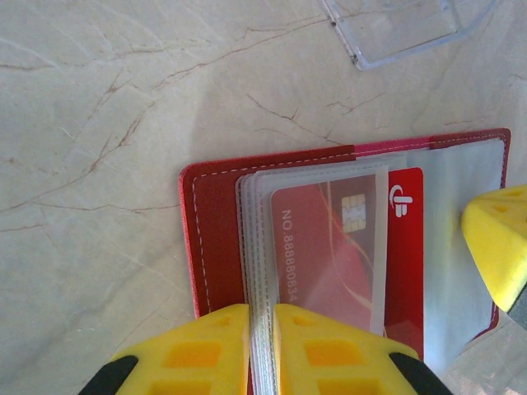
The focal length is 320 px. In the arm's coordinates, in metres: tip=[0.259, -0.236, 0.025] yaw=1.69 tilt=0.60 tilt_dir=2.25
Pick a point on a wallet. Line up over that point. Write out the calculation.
Wallet: at (440, 308)
Spot straight below the gripper: (261, 320)
Gap right in the picture: about 0.091 m
Gap up in the picture: about -0.021 m (measured parallel to the ground, though from here the point appears above the landing spot)
Picture right, in the arm's axes = (cos(yaw), sin(yaw)) = (cos(1.69), sin(1.69)) = (-0.119, 0.993)
Picture up, in the arm's axes = (-sin(yaw), cos(yaw)) = (-0.993, -0.119)
Move = gap right * picture right + gap up * picture up = 0.091 * (-0.119, 0.993) + (-0.021) * (-0.993, -0.119) = (0.010, 0.093) m
Goal = tip + move = (0.259, -0.236) + (0.010, 0.093) = (0.269, -0.143) m
Length of the move = sqrt(0.010^2 + 0.093^2) = 0.094 m
Lined up before the move (within 0.02 m)? 0.094 >= 0.02, so no
